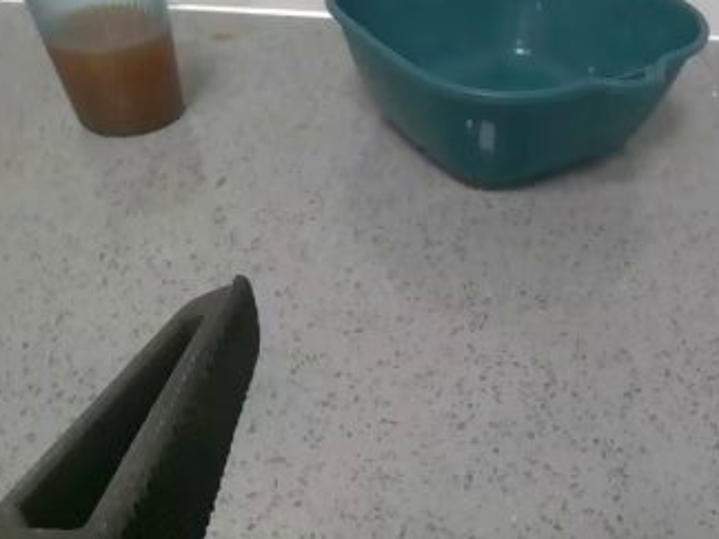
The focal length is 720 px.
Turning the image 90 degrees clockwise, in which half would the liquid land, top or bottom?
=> Top.
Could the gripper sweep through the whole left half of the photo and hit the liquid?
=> Yes.
